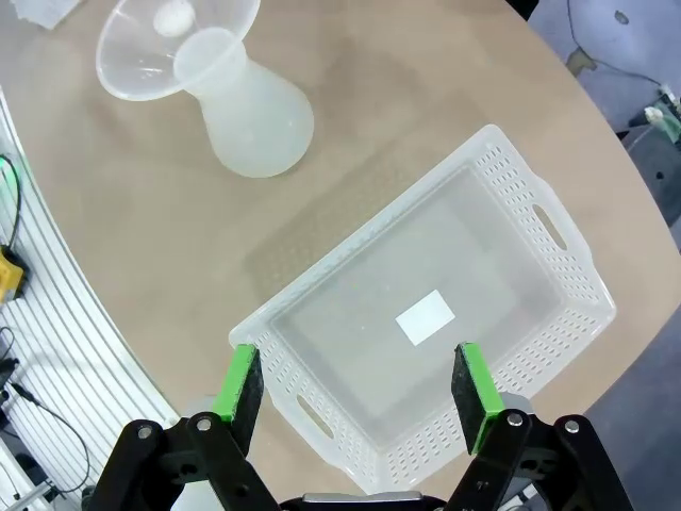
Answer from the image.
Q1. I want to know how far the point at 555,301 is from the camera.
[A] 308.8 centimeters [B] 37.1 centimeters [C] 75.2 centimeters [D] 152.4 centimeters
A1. [B] 37.1 centimeters

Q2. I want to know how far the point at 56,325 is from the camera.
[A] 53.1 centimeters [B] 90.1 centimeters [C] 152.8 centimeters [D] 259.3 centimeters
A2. [A] 53.1 centimeters

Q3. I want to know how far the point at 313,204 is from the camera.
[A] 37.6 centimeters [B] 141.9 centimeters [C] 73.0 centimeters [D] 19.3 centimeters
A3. [A] 37.6 centimeters

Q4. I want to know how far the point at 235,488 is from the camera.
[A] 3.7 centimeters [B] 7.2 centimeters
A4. [B] 7.2 centimeters

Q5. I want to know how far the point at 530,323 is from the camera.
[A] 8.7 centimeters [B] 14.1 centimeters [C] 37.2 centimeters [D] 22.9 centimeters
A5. [C] 37.2 centimeters

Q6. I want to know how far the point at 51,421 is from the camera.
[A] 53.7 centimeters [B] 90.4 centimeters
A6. [A] 53.7 centimeters

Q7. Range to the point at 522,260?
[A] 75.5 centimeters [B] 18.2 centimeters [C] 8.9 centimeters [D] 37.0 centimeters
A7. [D] 37.0 centimeters

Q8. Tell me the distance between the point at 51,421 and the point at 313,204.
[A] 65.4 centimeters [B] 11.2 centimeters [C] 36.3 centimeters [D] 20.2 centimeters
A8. [A] 65.4 centimeters

